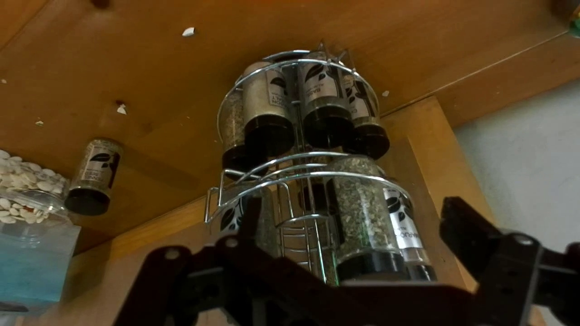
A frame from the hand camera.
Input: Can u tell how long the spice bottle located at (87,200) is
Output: approximately 99 millimetres
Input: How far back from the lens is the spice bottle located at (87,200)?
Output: approximately 386 millimetres
